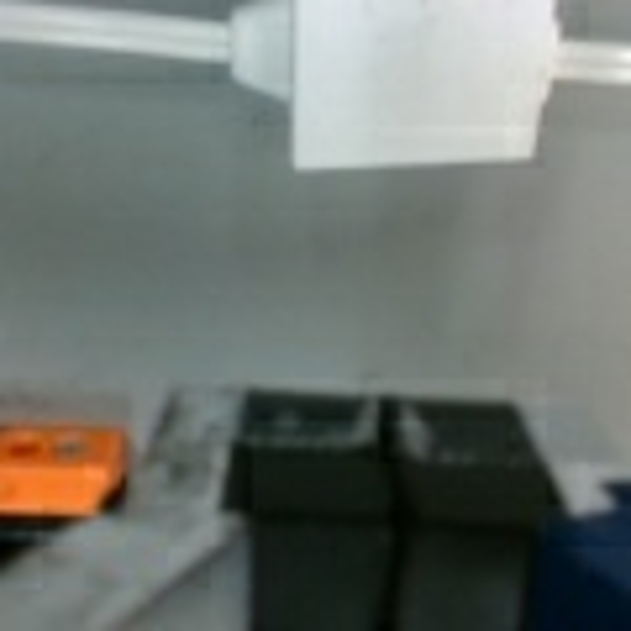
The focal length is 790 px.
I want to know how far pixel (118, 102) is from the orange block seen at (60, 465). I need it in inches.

3 inches

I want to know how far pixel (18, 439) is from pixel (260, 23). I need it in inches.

4 inches

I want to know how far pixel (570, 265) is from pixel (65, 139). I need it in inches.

4 inches

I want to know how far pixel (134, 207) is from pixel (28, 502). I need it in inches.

3 inches

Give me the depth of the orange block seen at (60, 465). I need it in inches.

7 inches

